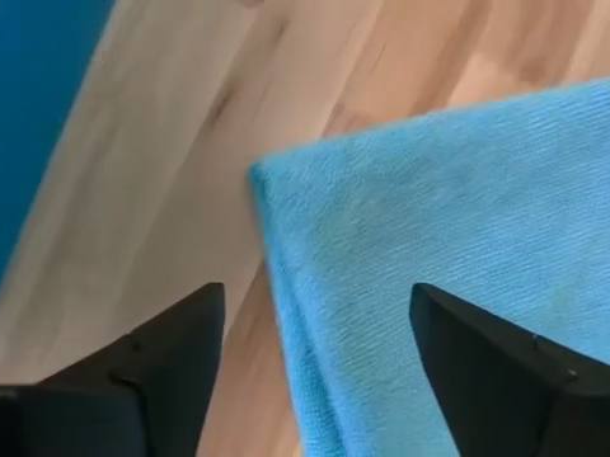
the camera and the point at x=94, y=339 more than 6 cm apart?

yes

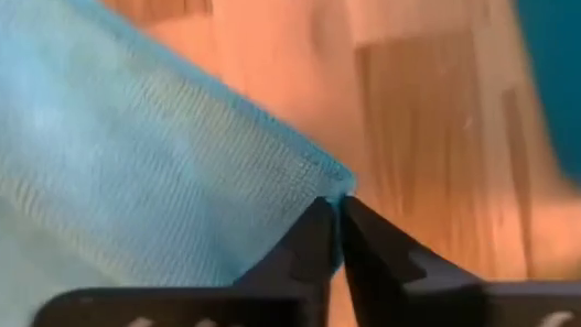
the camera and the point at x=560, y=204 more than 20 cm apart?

no

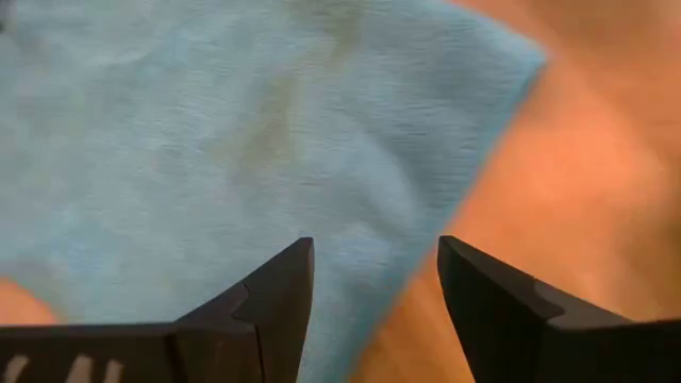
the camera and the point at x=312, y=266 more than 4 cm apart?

yes

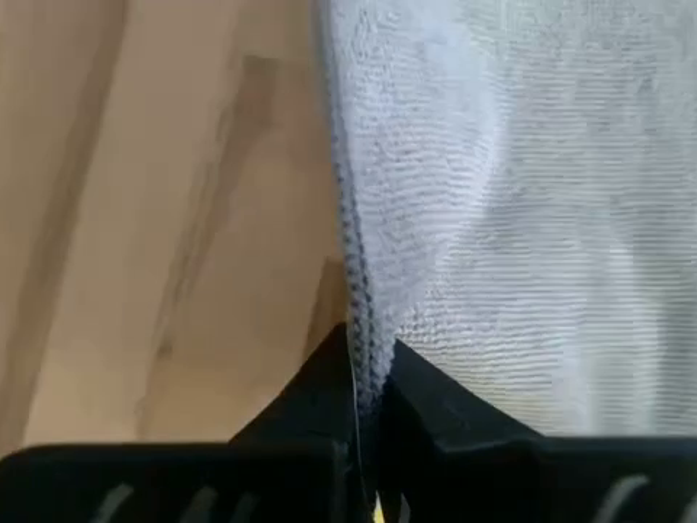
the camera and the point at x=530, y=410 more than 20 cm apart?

no

